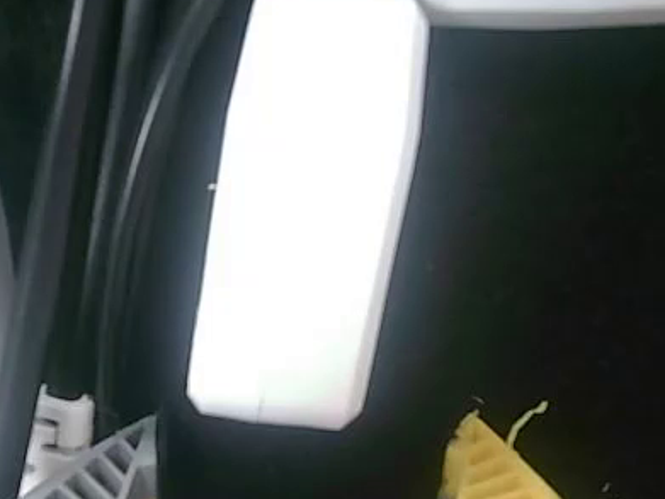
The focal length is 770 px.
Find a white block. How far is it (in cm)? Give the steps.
Position in the image: (301, 208)
Opposite edges: (219, 163), (407, 195)
Apparent span = sqrt((407 - 219)^2 + (195 - 163)^2) = 191 px
Real span: about 2.0 cm
Distance = focal length * real span / apparent span = 770 * 2.0 / 191 = 8.1 cm
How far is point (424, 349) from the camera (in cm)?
11.9
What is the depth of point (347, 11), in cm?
8.0
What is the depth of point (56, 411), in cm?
11.3
